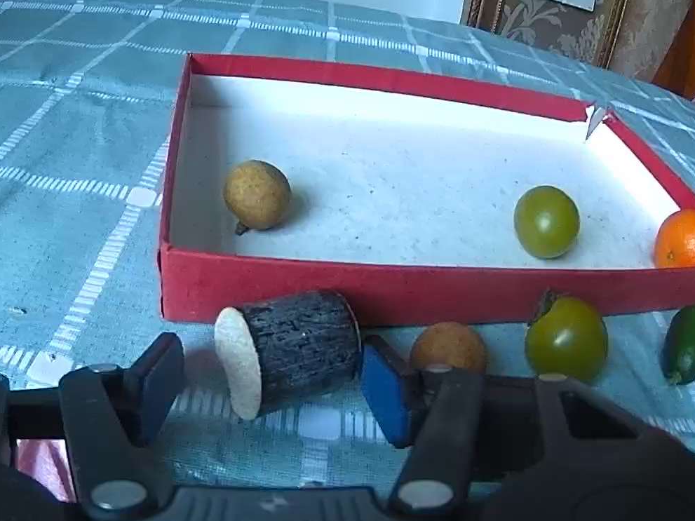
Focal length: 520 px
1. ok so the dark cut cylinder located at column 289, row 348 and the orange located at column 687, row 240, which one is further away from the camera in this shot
The orange.
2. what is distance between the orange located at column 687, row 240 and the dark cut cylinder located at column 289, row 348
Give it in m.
0.223 meters.
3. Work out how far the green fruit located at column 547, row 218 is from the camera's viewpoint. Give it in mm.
216 millimeters.
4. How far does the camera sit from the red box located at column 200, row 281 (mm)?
163 millimeters.
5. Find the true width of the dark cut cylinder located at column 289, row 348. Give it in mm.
40 millimeters.
